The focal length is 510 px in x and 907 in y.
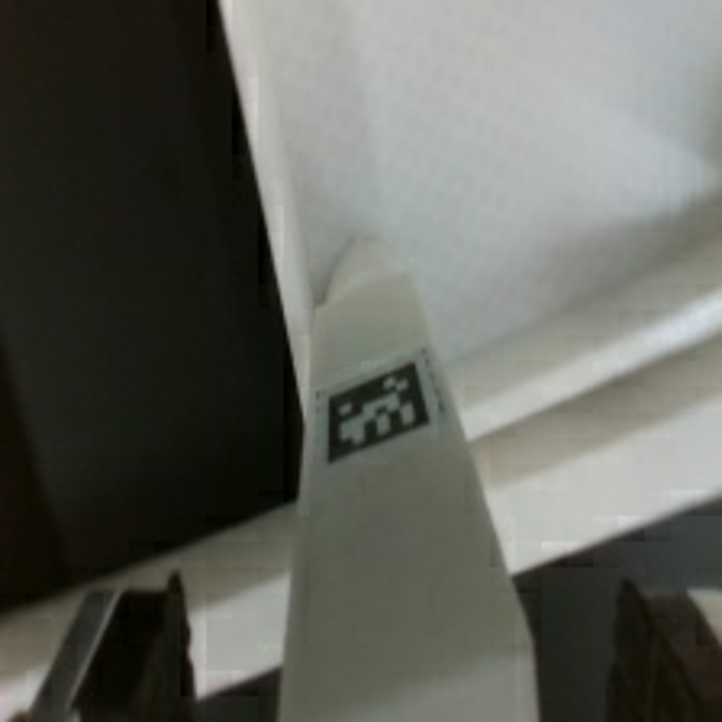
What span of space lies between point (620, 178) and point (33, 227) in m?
0.207

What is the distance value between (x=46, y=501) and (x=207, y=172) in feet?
0.324

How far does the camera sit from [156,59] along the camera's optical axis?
0.556ft

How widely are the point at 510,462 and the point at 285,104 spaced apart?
4.11 inches

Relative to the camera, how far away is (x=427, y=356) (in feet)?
0.374

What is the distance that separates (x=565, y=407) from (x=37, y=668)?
0.647 ft

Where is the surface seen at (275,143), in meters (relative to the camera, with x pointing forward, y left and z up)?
(0.158, 0.028, 0.037)

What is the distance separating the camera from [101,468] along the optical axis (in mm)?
197

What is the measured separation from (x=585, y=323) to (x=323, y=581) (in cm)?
13.5

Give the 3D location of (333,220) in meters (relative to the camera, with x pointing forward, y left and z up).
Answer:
(0.180, 0.012, 0.027)

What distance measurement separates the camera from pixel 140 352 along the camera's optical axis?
188 mm

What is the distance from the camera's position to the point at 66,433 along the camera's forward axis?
0.193 meters

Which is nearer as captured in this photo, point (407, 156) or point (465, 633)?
point (465, 633)

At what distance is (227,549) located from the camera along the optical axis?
0.633ft

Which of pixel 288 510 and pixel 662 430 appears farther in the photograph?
pixel 288 510

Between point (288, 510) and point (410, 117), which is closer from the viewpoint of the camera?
point (410, 117)

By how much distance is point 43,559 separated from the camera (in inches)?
7.99

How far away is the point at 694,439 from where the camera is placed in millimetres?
174

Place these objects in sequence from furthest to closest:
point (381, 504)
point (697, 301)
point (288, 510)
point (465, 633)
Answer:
point (288, 510) > point (697, 301) > point (381, 504) > point (465, 633)

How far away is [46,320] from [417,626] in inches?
6.84

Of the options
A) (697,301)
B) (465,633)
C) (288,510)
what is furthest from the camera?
(288,510)

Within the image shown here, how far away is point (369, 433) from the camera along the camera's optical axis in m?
0.098

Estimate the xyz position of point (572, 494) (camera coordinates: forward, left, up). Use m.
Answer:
(0.178, -0.072, -0.027)
